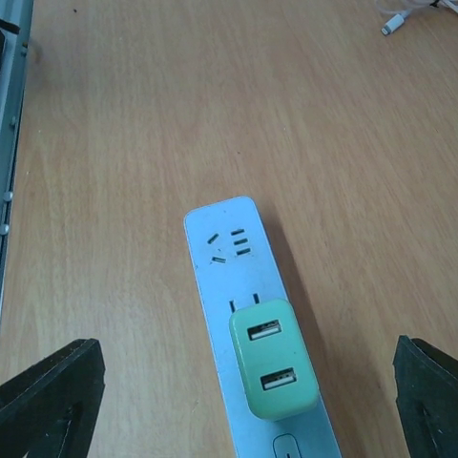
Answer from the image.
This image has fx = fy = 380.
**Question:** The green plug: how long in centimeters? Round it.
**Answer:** The estimated length of the green plug is 4 centimeters.

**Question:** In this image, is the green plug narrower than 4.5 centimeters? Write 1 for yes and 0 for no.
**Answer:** 1

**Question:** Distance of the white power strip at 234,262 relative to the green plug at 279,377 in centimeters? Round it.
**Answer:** Going straight from the green plug at 279,377 to the white power strip at 234,262 covers 8 centimeters.

